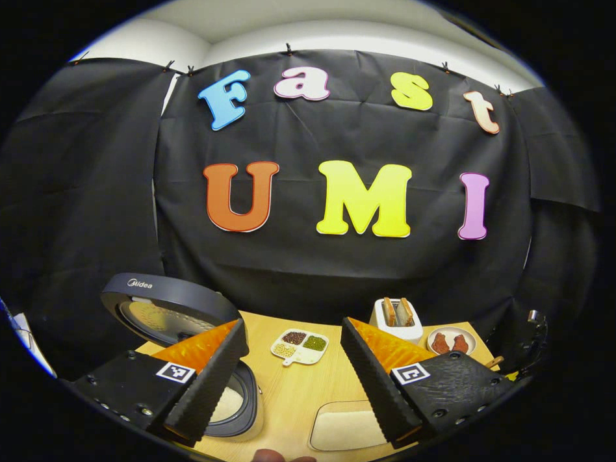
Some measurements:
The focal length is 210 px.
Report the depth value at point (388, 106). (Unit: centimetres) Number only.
62.6

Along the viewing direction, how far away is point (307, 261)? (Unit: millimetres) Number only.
746

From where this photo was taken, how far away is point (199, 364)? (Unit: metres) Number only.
0.072

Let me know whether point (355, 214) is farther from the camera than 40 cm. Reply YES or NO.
YES

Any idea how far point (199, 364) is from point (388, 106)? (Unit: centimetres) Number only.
91.1

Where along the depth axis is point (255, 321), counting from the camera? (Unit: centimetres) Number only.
64.4

